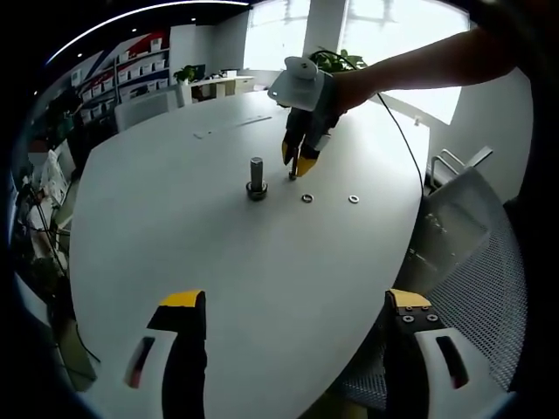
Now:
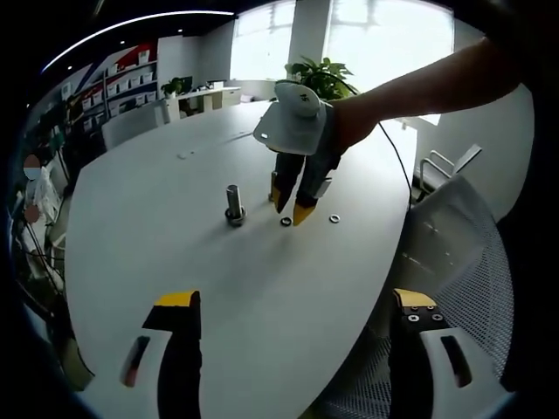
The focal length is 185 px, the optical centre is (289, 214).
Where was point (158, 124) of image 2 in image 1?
[170, 108]
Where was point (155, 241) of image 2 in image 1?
[169, 214]
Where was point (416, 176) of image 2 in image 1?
[427, 173]
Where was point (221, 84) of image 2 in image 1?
[234, 73]
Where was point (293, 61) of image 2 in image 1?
[308, 52]
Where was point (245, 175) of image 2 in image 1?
[264, 155]
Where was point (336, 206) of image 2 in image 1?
[355, 188]
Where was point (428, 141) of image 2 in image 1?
[440, 140]
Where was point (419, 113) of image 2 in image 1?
moved
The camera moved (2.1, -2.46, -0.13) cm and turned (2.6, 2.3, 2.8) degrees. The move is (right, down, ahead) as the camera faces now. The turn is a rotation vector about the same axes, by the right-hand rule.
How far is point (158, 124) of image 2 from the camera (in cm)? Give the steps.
In image 1: (170, 108)
Lens distortion: too large to triangulate
Estimated depth ≈ 76.9 cm
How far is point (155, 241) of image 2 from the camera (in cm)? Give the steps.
In image 1: (169, 214)
Lens distortion: too large to triangulate
Estimated depth ≈ 24.9 cm
